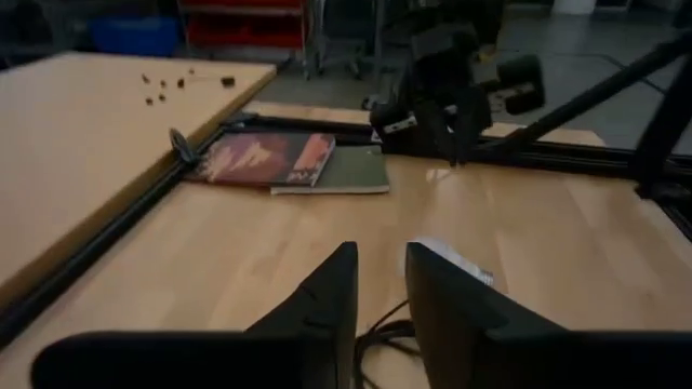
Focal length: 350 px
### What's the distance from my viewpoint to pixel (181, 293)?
around 15 in

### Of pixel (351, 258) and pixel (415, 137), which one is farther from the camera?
pixel (415, 137)

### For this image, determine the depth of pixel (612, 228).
around 18 in

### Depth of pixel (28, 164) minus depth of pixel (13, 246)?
around 6 in

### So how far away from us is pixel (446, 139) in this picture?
around 16 in

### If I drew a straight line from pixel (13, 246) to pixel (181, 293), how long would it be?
around 8 in

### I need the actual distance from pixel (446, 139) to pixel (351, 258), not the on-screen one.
around 13 in

